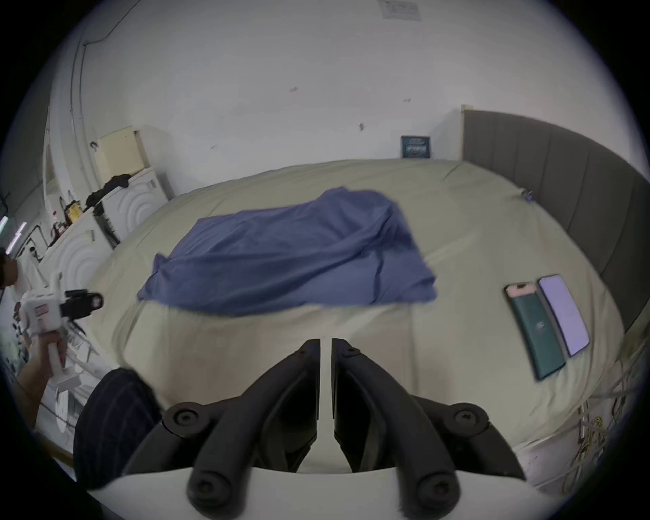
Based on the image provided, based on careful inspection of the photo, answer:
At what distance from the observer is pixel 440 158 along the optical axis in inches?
37.05

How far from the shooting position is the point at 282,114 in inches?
35.38

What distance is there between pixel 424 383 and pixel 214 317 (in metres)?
0.324

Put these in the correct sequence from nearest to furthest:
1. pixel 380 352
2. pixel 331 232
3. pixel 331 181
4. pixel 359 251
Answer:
pixel 380 352 → pixel 359 251 → pixel 331 232 → pixel 331 181

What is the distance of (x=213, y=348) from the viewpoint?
0.794 ft

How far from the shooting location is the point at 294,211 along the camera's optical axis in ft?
1.640

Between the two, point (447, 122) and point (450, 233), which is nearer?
point (450, 233)

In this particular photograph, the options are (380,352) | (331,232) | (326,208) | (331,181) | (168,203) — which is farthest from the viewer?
(168,203)

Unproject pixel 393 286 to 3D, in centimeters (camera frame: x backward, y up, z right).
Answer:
(-27.4, -3.9, 10.2)

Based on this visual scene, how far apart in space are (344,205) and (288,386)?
1.414 ft

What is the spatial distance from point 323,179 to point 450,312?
633 mm

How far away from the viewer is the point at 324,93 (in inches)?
31.52

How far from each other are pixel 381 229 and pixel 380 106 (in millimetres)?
934

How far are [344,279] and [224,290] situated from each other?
0.698 feet

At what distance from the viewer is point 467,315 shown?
21.8 centimetres

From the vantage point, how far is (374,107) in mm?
823

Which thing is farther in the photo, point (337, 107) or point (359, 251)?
point (337, 107)

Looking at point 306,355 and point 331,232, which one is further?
point 331,232

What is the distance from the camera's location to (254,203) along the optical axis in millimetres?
622

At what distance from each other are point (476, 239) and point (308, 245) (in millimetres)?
349

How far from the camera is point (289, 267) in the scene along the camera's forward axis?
32.3 centimetres

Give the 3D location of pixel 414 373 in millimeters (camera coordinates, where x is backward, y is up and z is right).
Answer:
(-181, -131, 103)

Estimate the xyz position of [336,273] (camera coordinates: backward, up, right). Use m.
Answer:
(-0.299, -0.020, 0.017)
